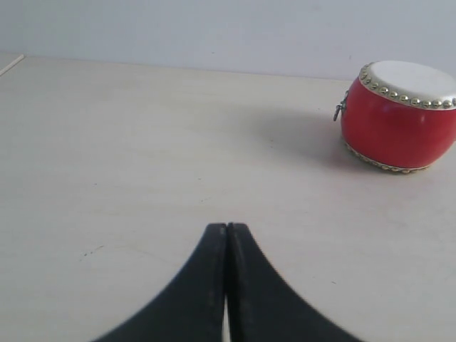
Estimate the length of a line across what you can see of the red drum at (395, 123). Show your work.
Physical span ≈ 14.1 cm
Endpoints: (385, 169), (409, 63)
Span in the image = √((409 − 385)² + (169 − 63)²) = 109 px
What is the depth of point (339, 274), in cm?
32.0
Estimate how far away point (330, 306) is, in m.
0.29
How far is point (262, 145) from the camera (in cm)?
47.9
